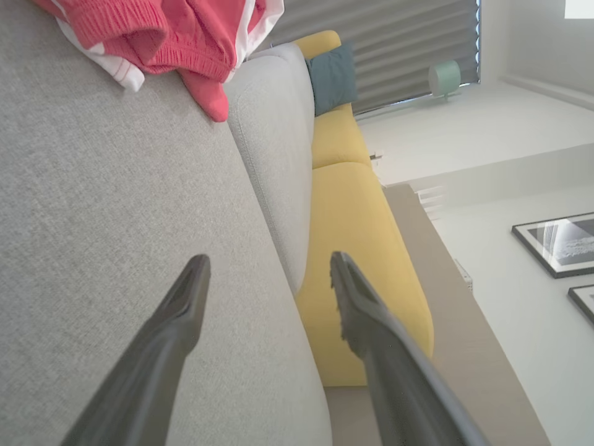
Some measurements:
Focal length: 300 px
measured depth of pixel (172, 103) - 0.26 m.
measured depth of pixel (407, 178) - 2.08 m.
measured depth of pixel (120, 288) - 0.17 m.
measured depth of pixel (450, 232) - 1.93 m.
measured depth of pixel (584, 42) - 2.40 m.
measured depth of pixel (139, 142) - 0.20 m.
